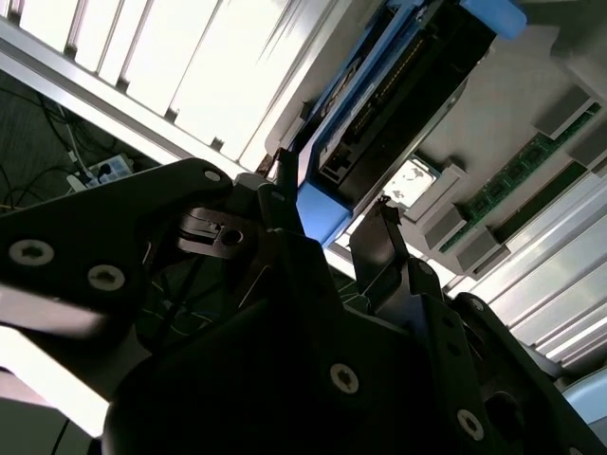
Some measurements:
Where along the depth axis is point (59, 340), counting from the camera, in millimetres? 62mm
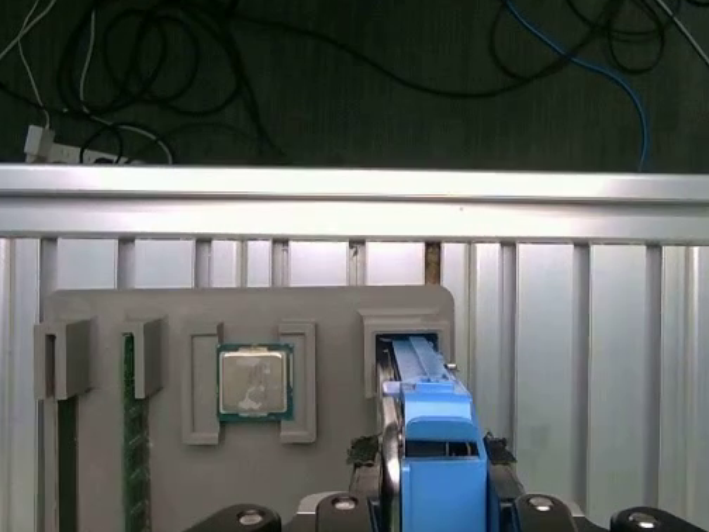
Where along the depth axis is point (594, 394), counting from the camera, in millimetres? 292mm
